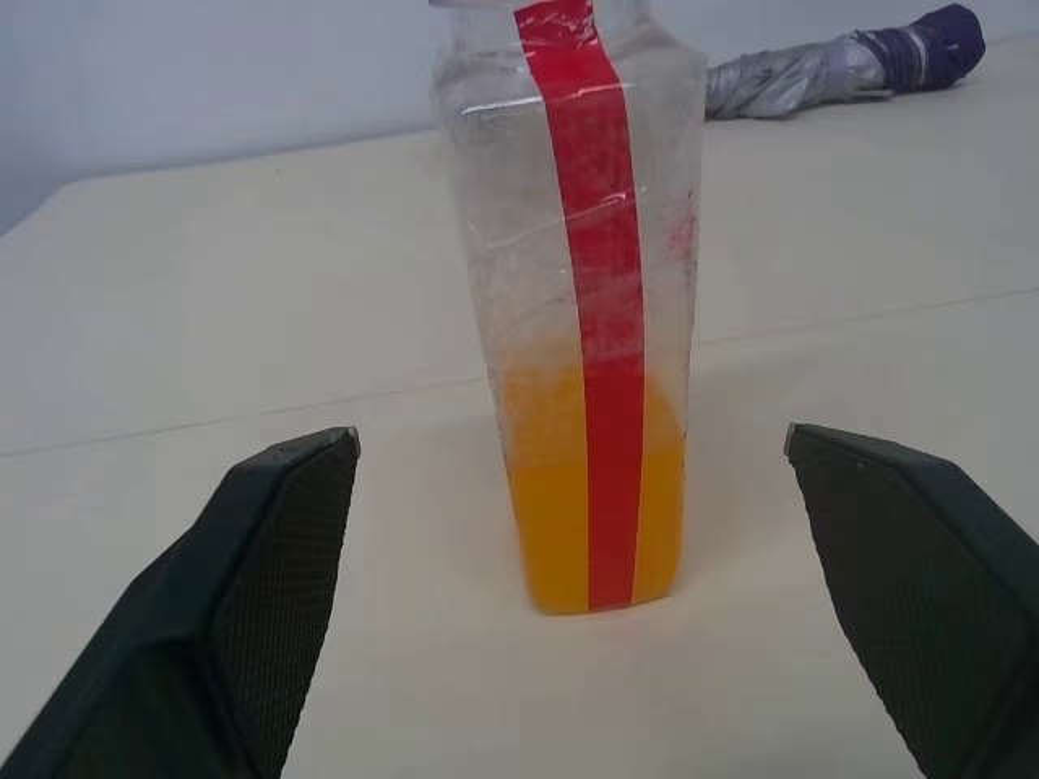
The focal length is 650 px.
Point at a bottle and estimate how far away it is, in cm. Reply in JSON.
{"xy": [569, 101], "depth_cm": 10.7}
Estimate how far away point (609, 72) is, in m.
0.108
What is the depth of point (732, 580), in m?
0.169
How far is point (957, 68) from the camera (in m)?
0.453
